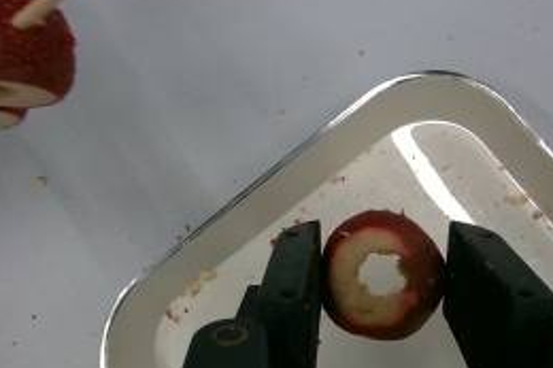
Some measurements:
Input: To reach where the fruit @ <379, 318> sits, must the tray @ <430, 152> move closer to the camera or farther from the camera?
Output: closer
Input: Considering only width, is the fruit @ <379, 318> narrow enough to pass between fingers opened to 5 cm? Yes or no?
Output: yes
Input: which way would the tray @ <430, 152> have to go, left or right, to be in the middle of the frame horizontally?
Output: left
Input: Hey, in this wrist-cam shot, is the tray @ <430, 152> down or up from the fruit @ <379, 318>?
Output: up
